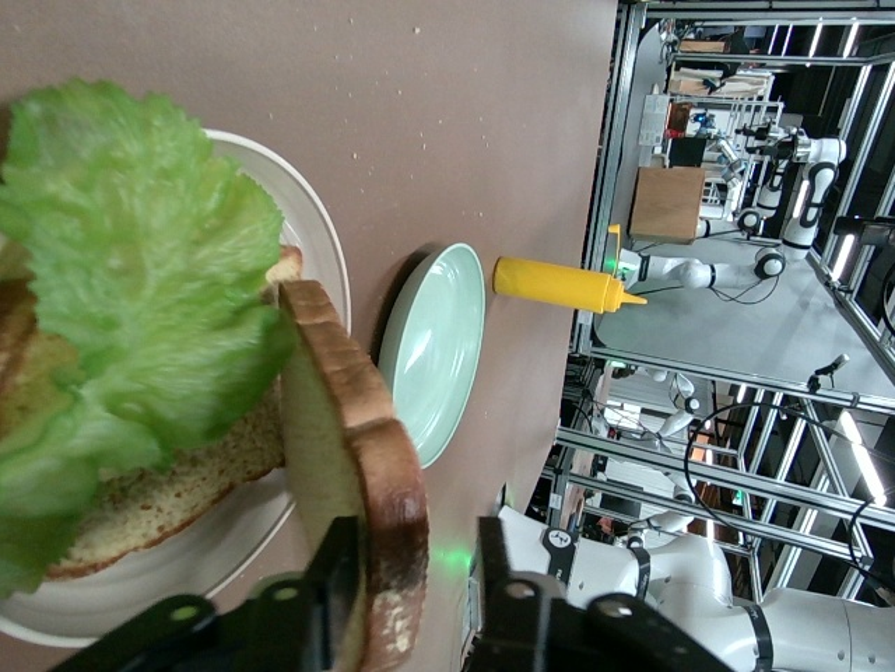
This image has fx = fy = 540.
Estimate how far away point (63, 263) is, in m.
0.152
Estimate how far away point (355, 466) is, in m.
0.156
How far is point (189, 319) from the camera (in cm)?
19.6
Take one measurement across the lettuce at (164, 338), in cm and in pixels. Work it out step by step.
True span ≈ 8.3 cm
Endpoints: (56, 338), (287, 338)
Span in the image = 287 - 56 = 231 px
